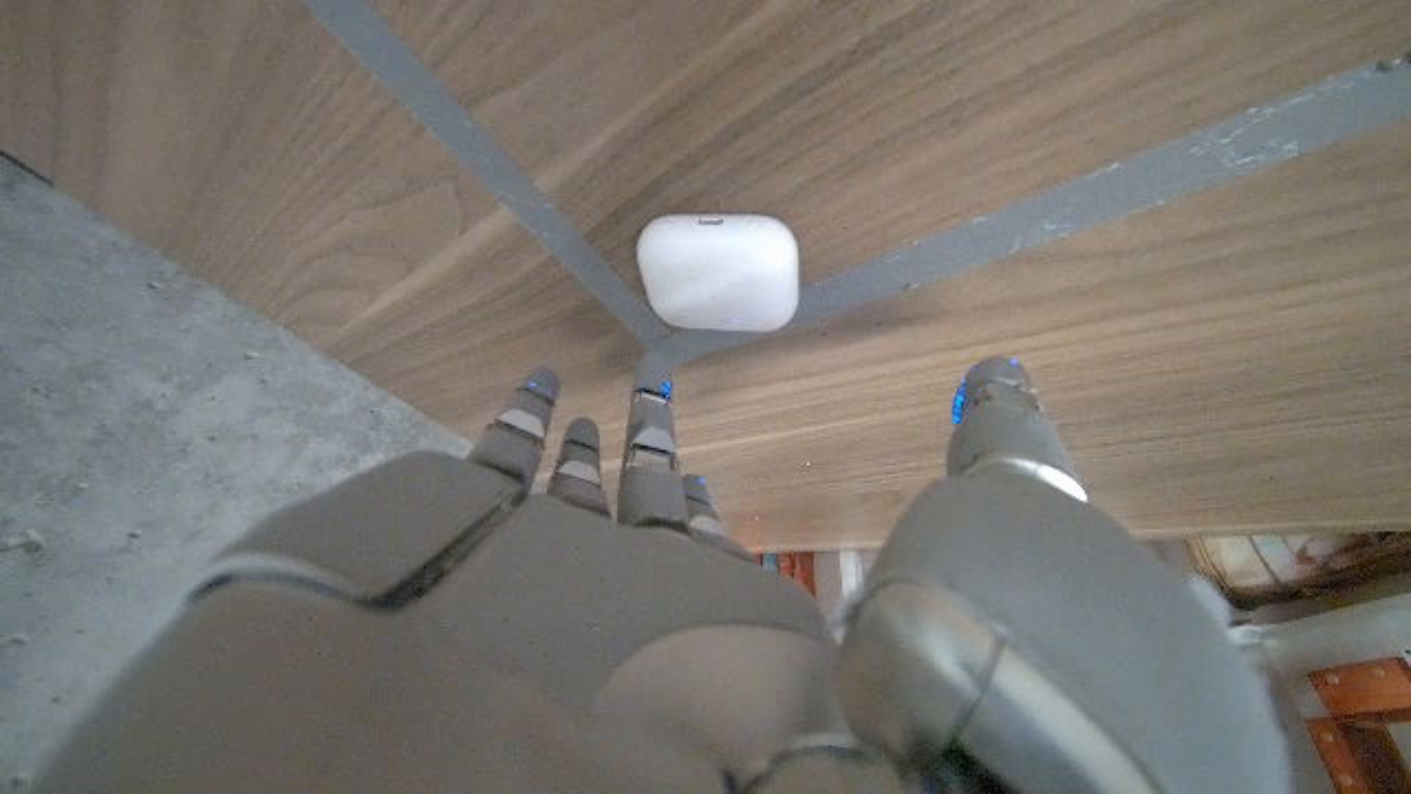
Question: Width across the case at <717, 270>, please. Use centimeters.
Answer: I'd say 3.9 centimeters.

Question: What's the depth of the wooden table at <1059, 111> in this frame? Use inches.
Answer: Its depth is about 5.2 inches.

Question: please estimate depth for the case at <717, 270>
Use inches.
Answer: Its depth is about 6.8 inches.

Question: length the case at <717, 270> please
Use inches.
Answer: 2.3 inches, roughly.

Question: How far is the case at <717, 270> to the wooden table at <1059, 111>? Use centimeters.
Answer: I'd say 10.4 centimeters.

